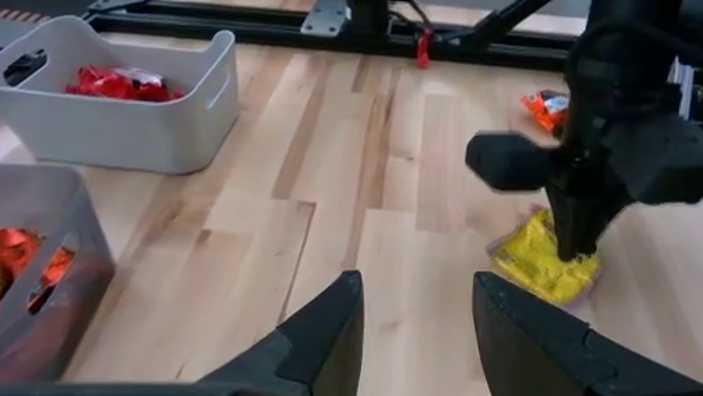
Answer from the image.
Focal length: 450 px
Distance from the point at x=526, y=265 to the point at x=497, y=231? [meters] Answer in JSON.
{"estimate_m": 0.045}
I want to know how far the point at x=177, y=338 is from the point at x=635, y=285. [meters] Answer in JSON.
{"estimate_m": 0.339}
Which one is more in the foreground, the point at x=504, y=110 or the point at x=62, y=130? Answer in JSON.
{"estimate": "point at x=62, y=130"}
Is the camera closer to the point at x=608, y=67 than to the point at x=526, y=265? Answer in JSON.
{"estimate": true}
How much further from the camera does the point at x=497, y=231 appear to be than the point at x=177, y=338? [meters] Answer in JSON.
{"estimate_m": 0.065}
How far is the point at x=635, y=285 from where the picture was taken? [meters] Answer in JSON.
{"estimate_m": 0.330}
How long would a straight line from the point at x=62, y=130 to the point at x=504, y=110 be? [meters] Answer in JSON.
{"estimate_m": 0.438}
